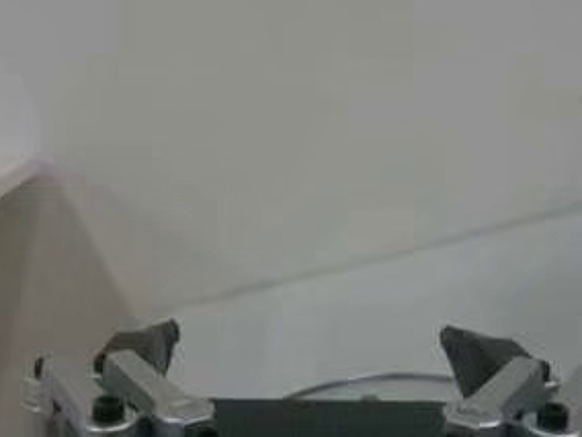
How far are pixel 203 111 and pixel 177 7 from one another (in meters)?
0.106

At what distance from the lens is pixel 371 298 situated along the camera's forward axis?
0.648 metres

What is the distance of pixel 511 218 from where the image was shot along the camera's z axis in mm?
710

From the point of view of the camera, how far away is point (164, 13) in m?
0.646

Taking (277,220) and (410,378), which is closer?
(410,378)

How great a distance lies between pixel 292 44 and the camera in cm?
65.3

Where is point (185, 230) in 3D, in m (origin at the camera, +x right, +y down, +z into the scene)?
(-0.113, 0.012, 0.727)

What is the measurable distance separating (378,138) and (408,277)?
0.143 m

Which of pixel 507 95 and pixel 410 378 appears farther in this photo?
pixel 507 95

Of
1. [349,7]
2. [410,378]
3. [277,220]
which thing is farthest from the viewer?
[277,220]

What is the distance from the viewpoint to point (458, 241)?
70.6 cm

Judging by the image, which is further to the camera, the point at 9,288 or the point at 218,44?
the point at 9,288

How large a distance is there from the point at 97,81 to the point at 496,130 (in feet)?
1.335

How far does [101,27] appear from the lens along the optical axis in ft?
2.139

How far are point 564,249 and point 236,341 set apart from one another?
1.044 ft

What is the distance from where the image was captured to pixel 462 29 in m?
0.644

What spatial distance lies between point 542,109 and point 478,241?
146 millimetres

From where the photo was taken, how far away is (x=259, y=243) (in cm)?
73.0

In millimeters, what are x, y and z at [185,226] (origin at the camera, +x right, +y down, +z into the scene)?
(-113, 8, 726)

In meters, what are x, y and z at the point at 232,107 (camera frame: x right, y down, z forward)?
(-0.059, -0.112, 0.678)

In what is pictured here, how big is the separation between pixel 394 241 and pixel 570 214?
0.180 m

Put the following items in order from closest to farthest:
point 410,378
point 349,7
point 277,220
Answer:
1. point 410,378
2. point 349,7
3. point 277,220

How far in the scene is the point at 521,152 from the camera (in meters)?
0.685
